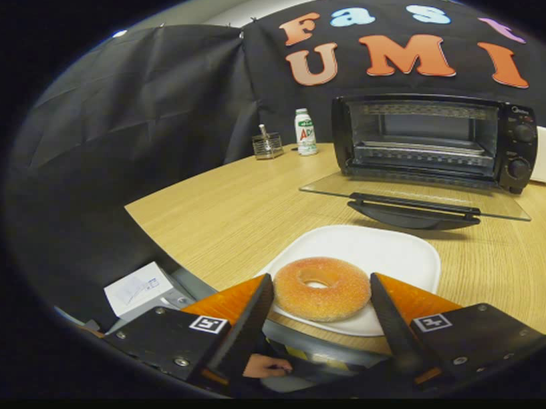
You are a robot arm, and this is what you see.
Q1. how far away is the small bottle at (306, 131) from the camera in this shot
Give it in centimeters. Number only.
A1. 67.3

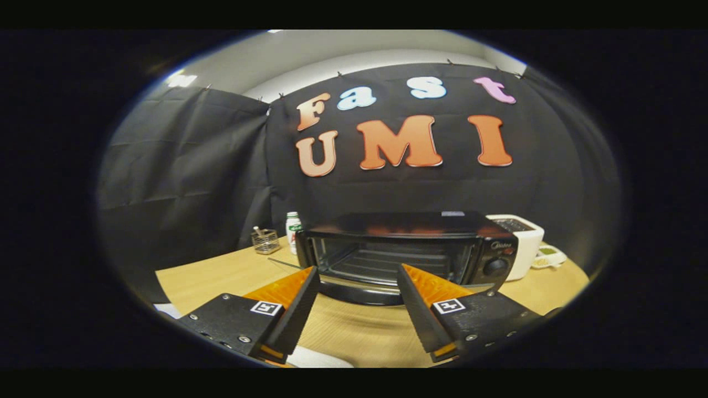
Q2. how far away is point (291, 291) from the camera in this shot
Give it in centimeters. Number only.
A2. 9.8

